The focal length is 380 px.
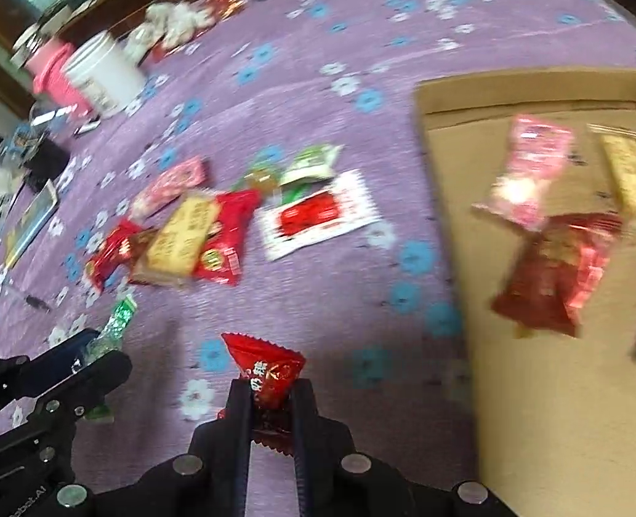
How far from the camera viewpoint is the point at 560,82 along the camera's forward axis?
8.19 inches

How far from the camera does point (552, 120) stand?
8.81 inches

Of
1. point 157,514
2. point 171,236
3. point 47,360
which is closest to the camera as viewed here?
point 157,514

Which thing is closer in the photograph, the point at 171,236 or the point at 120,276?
the point at 171,236

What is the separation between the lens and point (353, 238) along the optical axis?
9.24 inches

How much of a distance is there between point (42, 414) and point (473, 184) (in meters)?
0.26

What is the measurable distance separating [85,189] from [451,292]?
1.316 ft

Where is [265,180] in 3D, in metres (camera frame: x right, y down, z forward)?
(-0.035, -0.054, 0.257)

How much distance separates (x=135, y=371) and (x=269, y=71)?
31.7cm

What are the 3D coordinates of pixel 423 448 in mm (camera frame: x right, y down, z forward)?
(54, 90, 163)

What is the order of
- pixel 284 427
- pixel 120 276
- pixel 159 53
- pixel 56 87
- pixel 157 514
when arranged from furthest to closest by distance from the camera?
pixel 159 53 > pixel 56 87 > pixel 120 276 > pixel 284 427 > pixel 157 514

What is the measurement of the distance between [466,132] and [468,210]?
0.07m

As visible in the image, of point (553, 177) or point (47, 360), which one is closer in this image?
point (47, 360)

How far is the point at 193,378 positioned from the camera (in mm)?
219

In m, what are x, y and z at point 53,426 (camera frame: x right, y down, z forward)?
(-0.107, 0.067, 0.115)

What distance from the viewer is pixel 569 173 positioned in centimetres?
20.1

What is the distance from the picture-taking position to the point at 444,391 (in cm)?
17.4

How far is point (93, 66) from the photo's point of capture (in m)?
0.39

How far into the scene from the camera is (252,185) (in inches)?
10.32

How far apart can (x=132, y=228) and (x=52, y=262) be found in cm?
13.7

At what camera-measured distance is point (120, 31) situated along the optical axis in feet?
3.30

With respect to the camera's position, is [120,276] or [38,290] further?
[38,290]

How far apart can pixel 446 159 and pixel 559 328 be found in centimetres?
13.4
